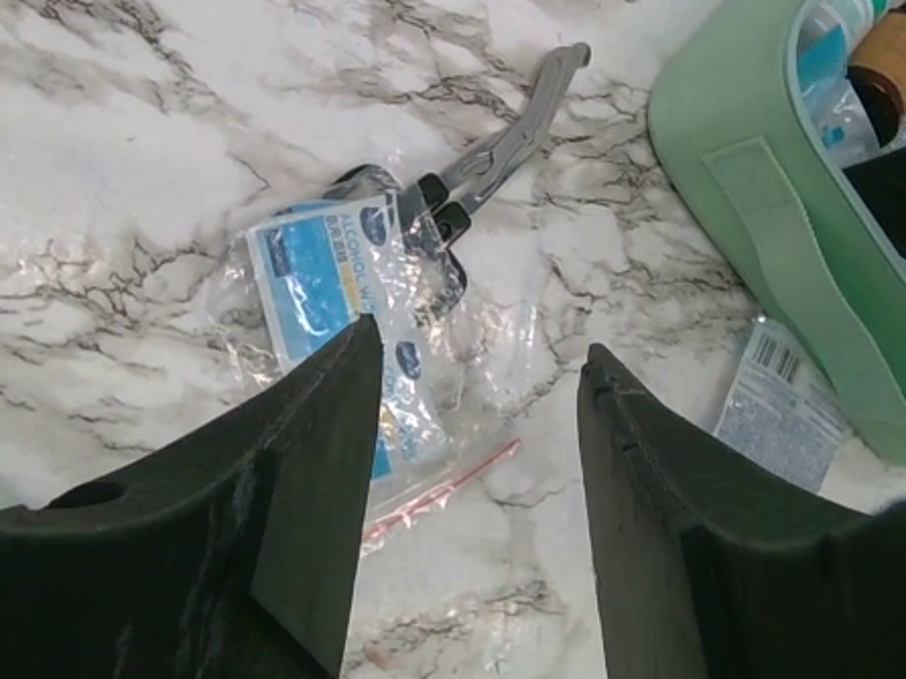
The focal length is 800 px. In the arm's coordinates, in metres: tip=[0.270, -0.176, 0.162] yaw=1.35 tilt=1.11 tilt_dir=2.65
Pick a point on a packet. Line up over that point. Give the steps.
Packet: at (321, 285)
Where the gripper would land: (287, 380)
Gap right in the image ≈ 0.007 m
Gap up in the image ≈ 0.032 m
Image right, in the arm's axes = (cos(yaw), sin(yaw)) = (cos(1.35), sin(1.35)) = (0.219, 0.976)
Image up, in the arm's axes = (-sin(yaw), cos(yaw)) = (-0.976, 0.219)
Move = gap right × image right + gap up × image up = 0.007 × (0.219, 0.976) + 0.032 × (-0.976, 0.219) = (-0.030, 0.014) m
New position = tip + move = (0.270, -0.176) + (-0.030, 0.014) = (0.240, -0.162) m
Distance to move = √((-0.030)² + 0.014²) = 0.033 m
Lined up before moving (within 0.02 m)? 0.033 ≥ 0.02, so no
